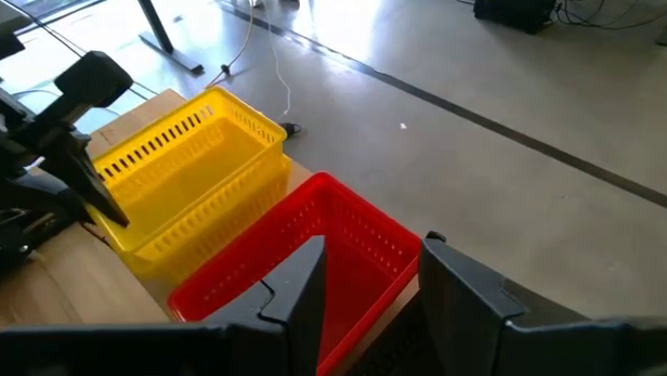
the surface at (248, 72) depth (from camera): 227.4cm
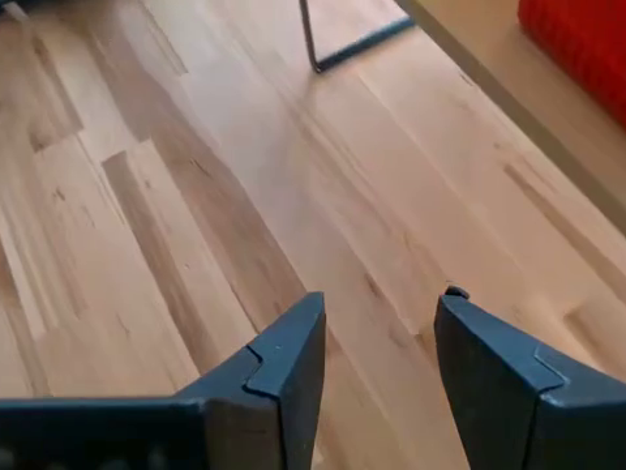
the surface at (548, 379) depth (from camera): 6.0cm
